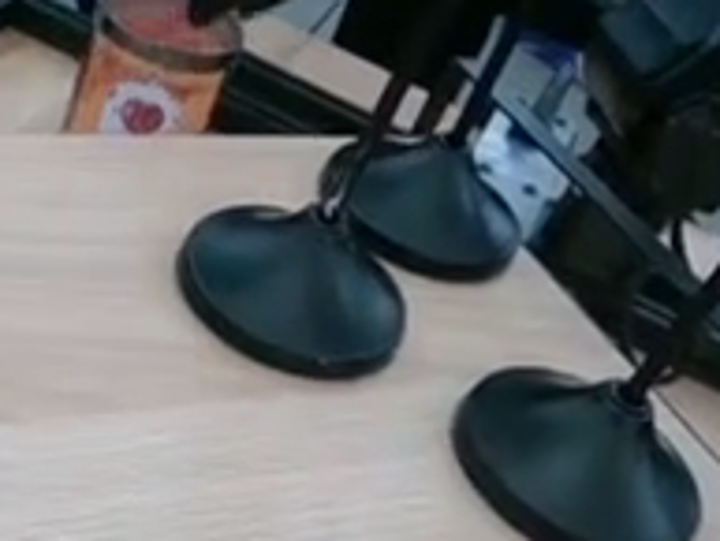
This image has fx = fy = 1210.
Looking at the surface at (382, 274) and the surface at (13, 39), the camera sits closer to the surface at (382, 274).
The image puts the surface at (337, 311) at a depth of 34 cm.
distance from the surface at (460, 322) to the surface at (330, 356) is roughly 6 cm
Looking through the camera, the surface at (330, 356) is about 33 cm away.
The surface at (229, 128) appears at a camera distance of 72 cm.
